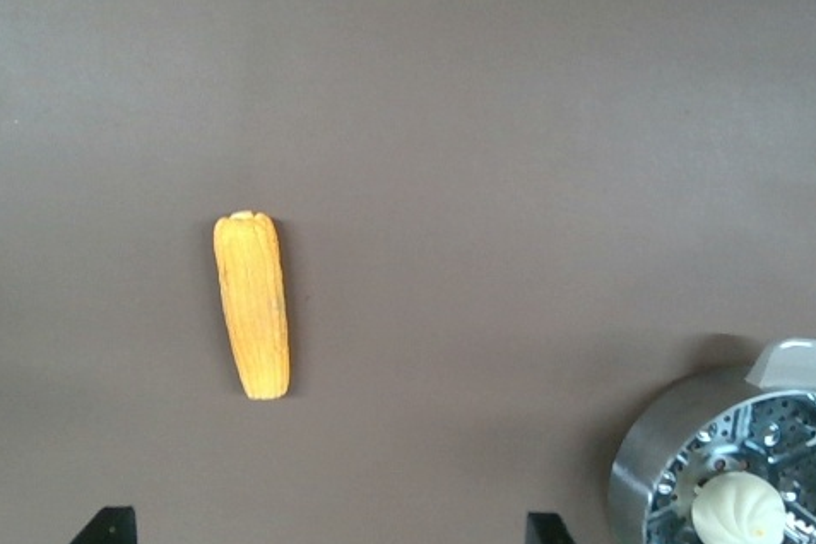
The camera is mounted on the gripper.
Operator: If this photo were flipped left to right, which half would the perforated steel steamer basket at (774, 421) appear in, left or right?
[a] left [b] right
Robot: a
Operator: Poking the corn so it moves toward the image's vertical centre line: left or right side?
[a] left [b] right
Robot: a
